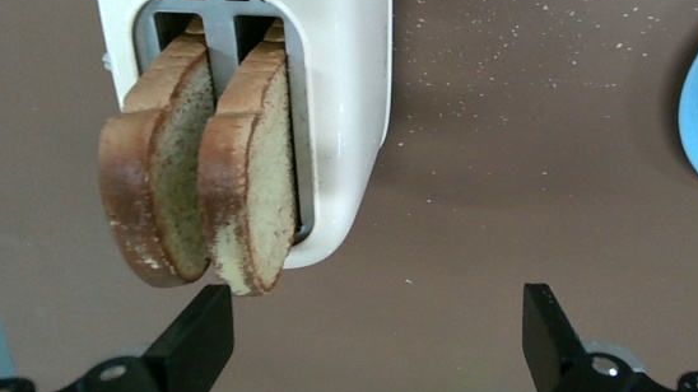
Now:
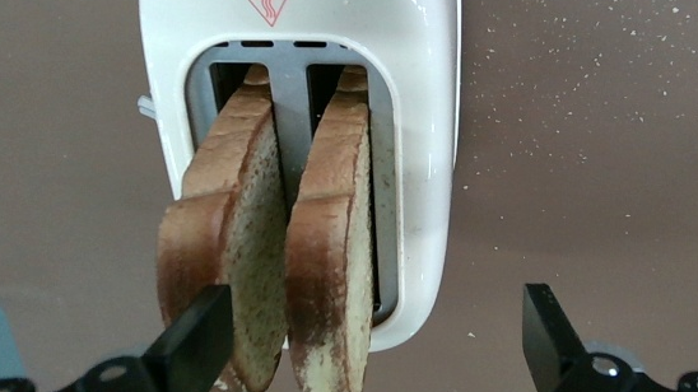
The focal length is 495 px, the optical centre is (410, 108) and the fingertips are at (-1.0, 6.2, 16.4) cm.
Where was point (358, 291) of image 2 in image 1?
[271, 201]
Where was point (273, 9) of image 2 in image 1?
out of view
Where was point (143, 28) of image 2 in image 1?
out of view
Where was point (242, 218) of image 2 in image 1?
[173, 134]
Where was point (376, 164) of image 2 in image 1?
[294, 102]
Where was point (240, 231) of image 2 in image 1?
[170, 143]
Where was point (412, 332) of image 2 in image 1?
[329, 251]
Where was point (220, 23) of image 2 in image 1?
out of view
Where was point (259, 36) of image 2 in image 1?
out of view
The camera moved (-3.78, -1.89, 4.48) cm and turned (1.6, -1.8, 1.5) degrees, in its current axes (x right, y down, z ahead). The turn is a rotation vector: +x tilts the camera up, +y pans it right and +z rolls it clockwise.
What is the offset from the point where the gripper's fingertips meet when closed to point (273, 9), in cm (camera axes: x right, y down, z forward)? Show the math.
Match in image 1: out of view, so can't triangulate
Depth by eye ≈ 18.6 cm
Right of the camera = (x - centre x) · depth / focal length = (273 - 410) · 18.6 / 495 = -5.1 cm
Down from the camera = (y - centre y) · depth / focal length = (9 - 108) · 18.6 / 495 = -3.7 cm
From the fingertips = (right, down, depth) - fingertips = (-5.1, -3.7, 18.6) - (-1.0, 6.2, 16.4) = (-4.1, -9.9, 2.2) cm
If I closed now, would that point be between the fingertips? no
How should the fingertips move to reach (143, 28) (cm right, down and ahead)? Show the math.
Match in image 1: out of view, so can't triangulate
Depth by eye ≈ 19.7 cm
Right of the camera = (x - centre x) · depth / focal length = (143 - 410) · 19.7 / 495 = -10.6 cm
Down from the camera = (y - centre y) · depth / focal length = (28 - 108) · 19.7 / 495 = -3.2 cm
From the fingertips = (right, down, depth) - fingertips = (-10.6, -3.2, 19.7) - (-1.0, 6.2, 16.4) = (-9.6, -9.4, 3.3) cm
If I closed now, would that point be between the fingertips? no
